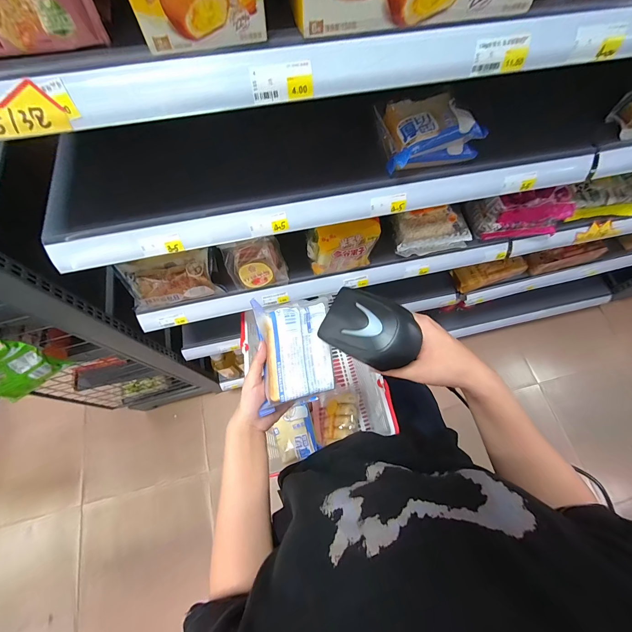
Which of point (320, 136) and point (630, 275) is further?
point (630, 275)

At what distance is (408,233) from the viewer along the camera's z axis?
2.174 feet

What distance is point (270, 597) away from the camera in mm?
230

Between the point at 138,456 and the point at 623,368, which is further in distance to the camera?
the point at 623,368

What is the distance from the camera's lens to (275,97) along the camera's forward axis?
0.30m

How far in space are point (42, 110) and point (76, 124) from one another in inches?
1.03

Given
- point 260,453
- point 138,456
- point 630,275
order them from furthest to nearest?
1. point 630,275
2. point 138,456
3. point 260,453

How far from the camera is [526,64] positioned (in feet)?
1.08

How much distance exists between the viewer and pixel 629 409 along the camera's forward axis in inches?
58.00

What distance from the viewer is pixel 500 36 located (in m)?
0.31

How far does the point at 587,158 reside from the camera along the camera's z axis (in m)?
0.53

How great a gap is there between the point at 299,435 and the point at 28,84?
26.06 inches

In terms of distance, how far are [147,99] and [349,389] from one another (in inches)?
28.82

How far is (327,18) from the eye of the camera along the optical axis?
10.84 inches

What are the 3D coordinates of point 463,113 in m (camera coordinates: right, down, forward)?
(0.211, -0.290, 0.437)

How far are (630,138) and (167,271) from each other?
85.4 cm

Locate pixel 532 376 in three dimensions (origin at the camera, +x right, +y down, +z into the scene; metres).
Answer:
(1.045, 0.291, 1.499)

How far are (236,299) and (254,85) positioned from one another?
0.54 metres

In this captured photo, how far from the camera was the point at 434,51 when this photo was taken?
1.045 ft

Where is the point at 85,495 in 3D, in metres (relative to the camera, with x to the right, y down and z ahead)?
(-0.915, 0.710, 1.217)

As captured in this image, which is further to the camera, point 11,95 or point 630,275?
point 630,275

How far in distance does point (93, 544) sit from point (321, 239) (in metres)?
1.43

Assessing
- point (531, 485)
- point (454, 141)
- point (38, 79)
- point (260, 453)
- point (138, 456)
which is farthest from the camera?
point (138, 456)
